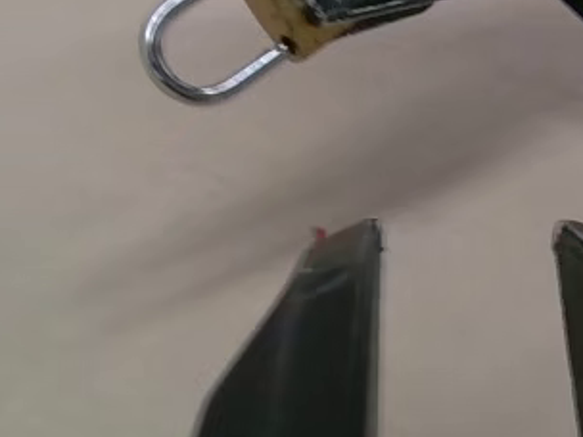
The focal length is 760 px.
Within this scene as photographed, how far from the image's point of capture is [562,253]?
9.2cm

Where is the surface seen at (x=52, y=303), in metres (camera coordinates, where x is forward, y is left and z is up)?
(0.194, 0.057, -0.021)

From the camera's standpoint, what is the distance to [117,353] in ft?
0.604

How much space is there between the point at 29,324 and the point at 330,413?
0.142 metres

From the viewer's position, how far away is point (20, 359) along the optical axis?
183 millimetres

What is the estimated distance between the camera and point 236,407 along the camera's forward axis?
0.219ft

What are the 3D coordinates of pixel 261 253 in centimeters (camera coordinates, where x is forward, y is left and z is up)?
(20.7, 0.7, -0.9)

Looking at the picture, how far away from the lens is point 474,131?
0.246 metres

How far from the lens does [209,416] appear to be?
0.068 m

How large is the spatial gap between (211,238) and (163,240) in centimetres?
1.2

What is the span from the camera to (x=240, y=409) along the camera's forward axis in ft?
0.218

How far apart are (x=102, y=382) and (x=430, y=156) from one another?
11.8 cm

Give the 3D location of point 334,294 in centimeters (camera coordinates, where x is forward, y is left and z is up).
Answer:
(7.5, -0.4, -0.7)

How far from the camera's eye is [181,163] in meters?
0.230

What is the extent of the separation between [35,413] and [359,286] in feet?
0.395

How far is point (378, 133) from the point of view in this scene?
0.243 meters
